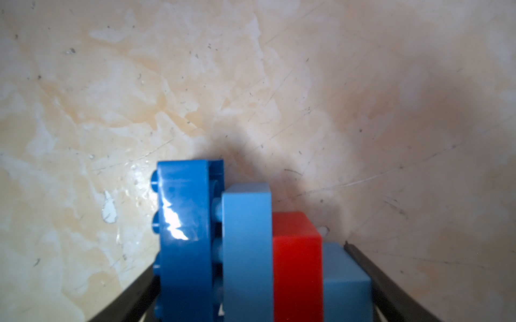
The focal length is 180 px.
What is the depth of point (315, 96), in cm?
10.3
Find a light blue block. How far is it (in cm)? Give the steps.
Position in the image: (348, 296)
Endpoints: (323, 282), (371, 281)
Apparent size = √((371 − 323)² + (282 − 281)²) = 48 px
True size ≈ 2.0 cm
Depth = focal length × true size / apparent size = 180 × 2.0 / 48 = 7.5 cm
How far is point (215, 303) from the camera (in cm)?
6.9
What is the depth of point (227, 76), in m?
0.102
